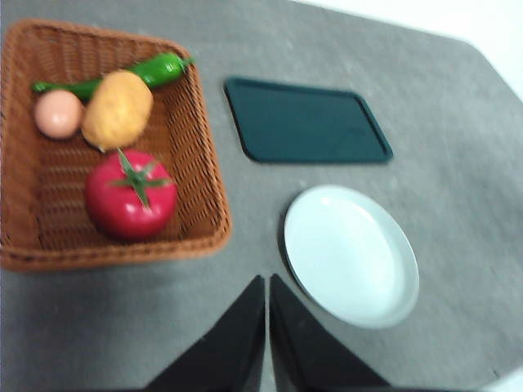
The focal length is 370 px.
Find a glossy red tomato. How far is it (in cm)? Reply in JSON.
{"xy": [131, 197], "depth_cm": 31.6}
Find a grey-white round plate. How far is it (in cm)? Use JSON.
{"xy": [351, 254], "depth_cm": 47.0}
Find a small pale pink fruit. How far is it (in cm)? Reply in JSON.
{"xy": [57, 113], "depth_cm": 36.5}
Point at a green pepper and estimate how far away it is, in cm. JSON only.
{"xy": [151, 73], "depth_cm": 42.8}
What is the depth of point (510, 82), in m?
1.059
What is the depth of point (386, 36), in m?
0.886
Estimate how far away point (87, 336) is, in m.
0.314
